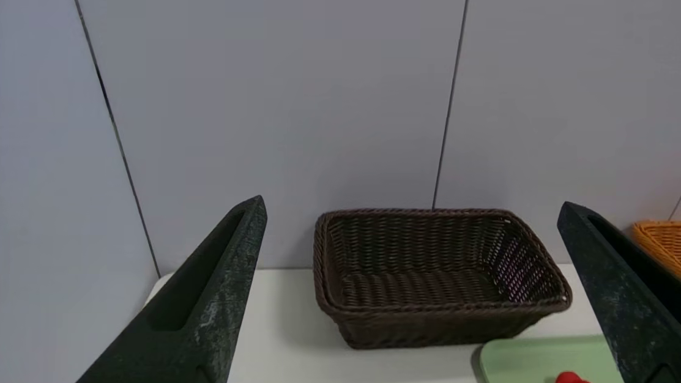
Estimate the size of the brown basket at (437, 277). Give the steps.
Actual span ≈ 29.5 cm
Edges: (314, 280), (559, 271)
Span in pixels = √((559 - 314)² + (280 - 271)²) = 245 px
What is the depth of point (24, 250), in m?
0.321
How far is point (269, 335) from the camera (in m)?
0.497
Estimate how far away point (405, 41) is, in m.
0.447
